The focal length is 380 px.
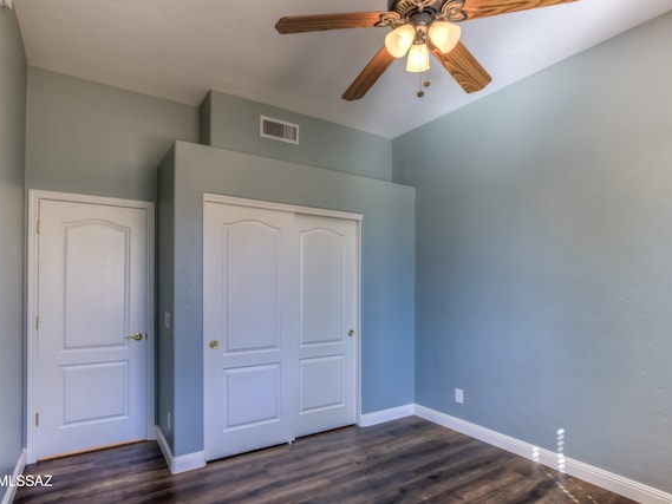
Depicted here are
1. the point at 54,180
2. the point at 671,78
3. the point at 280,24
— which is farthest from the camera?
the point at 54,180

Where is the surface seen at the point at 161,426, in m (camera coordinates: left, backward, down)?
(1.51, -3.23, 1.51)

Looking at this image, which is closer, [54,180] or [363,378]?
[54,180]

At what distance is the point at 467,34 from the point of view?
8.82ft

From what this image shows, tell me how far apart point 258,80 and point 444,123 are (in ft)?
6.29

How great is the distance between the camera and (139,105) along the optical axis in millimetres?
3448

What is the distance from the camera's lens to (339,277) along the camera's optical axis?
149 inches

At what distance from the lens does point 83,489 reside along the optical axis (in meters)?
2.57

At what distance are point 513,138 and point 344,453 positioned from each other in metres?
3.06

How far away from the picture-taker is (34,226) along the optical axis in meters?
2.96

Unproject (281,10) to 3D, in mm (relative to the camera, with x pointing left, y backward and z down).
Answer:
(352, -2440, -1563)

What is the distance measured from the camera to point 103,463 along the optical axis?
9.62 feet

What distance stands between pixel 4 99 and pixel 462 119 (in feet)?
11.8

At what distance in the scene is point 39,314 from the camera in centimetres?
297

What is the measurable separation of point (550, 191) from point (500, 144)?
0.66 metres

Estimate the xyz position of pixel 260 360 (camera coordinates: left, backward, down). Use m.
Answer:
(0.65, -3.24, 0.93)

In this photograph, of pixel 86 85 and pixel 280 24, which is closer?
pixel 280 24

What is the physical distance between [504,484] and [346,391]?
1.53 m

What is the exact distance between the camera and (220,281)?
308cm

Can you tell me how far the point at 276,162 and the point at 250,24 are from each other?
1.09 meters

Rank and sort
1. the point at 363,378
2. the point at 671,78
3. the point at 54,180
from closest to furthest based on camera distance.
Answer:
the point at 671,78 → the point at 54,180 → the point at 363,378

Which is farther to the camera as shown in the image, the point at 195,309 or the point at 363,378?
the point at 363,378

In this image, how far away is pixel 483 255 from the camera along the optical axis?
3516 mm
